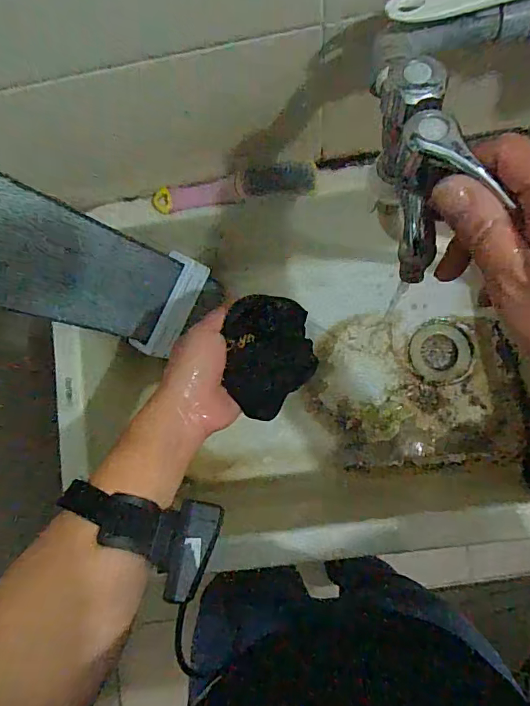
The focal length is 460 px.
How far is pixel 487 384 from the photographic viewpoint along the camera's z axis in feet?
2.072

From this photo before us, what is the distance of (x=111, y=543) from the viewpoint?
1.045ft

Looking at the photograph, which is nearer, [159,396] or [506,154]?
[506,154]

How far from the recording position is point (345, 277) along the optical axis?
2.161 feet

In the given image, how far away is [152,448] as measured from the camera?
0.355 m

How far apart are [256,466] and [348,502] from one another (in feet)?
0.445

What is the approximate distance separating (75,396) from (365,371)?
1.261 ft

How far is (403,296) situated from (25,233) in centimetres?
47.5

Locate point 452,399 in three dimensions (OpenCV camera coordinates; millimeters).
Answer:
(260, 65, 641)

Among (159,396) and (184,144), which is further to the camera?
(184,144)

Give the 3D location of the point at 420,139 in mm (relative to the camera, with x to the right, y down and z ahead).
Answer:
(76, -105, 226)

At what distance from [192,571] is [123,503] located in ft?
0.228

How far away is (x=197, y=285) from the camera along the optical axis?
60.3 cm

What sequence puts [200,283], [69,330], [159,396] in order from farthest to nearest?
[200,283], [69,330], [159,396]

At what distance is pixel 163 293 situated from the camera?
22.62 inches

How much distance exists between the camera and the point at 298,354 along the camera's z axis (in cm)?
42.8

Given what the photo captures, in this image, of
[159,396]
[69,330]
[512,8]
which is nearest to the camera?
[512,8]

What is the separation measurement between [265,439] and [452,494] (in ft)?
0.855

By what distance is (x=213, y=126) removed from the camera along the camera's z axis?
0.527m

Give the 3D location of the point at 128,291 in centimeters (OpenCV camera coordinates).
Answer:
(-15.8, -7.1, 53.4)

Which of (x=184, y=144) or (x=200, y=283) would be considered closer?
(x=184, y=144)

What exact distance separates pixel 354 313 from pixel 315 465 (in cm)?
22.2

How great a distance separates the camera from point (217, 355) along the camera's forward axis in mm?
400
